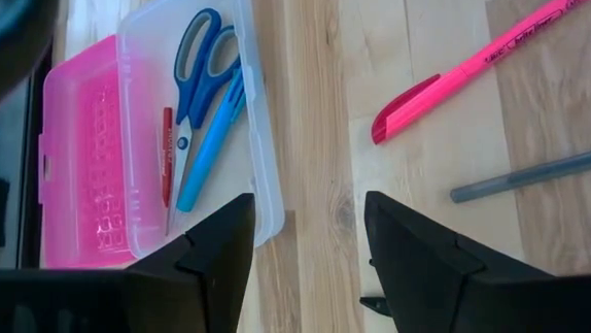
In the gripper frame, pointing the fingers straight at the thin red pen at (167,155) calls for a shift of 11 centimeters left and 5 centimeters down.
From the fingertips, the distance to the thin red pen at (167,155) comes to 22 centimeters.
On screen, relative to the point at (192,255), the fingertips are higher.
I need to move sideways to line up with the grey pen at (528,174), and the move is 12 centimeters right.
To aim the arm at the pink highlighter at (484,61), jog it 10 centimeters right and 4 centimeters up.
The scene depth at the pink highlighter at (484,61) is 18 centimeters.
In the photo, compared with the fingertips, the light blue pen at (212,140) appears higher.
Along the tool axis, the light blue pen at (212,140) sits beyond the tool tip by 15 centimeters.
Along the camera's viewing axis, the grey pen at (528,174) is 17 centimeters out.
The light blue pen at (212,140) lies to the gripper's left.
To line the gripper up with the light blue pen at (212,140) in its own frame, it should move 6 centimeters left and 3 centimeters down.
